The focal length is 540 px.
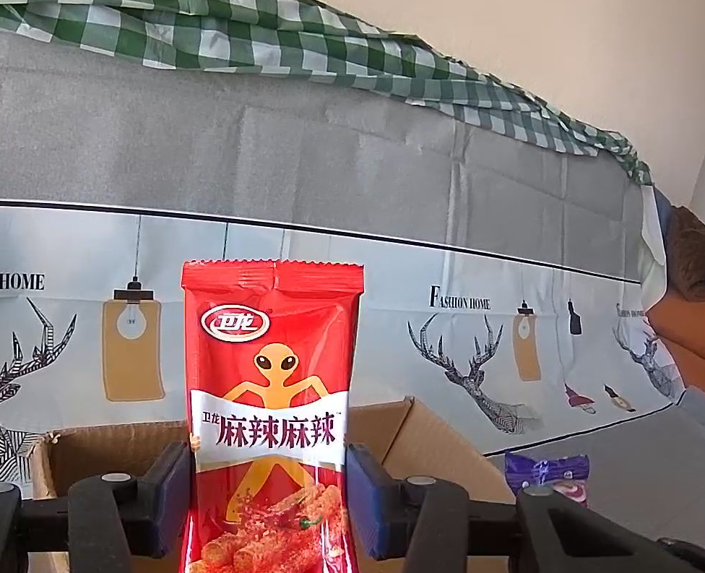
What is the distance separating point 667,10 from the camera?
1.290 m

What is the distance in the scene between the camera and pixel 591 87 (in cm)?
109.8

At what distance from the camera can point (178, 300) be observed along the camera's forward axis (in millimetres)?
534

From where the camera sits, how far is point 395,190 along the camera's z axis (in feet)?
2.270

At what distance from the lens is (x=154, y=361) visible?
1.696 feet

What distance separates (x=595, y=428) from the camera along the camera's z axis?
79.3cm

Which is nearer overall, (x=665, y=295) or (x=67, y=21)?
(x=67, y=21)

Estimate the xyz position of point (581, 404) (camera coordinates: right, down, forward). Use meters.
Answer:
(0.401, 0.193, 0.855)

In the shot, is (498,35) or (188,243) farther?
(498,35)

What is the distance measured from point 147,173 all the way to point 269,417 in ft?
1.380

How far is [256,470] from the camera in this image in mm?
142

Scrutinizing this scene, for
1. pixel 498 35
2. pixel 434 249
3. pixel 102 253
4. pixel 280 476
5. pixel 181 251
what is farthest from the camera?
pixel 498 35

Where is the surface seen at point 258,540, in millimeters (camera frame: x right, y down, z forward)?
(-24, 69, 133)

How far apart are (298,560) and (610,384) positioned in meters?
0.995

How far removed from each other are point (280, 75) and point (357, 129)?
0.134 m

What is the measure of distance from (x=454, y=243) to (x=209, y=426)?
657 millimetres

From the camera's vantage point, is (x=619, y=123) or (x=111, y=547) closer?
(x=111, y=547)

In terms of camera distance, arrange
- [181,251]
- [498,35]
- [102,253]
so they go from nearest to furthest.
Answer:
1. [102,253]
2. [181,251]
3. [498,35]

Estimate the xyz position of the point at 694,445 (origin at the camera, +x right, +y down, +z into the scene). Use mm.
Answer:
(676, 284, 853)

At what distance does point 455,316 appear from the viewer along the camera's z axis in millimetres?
773

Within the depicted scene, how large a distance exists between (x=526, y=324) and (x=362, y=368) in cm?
35.1

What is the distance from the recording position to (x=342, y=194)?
645 mm

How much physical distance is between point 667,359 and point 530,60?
703mm
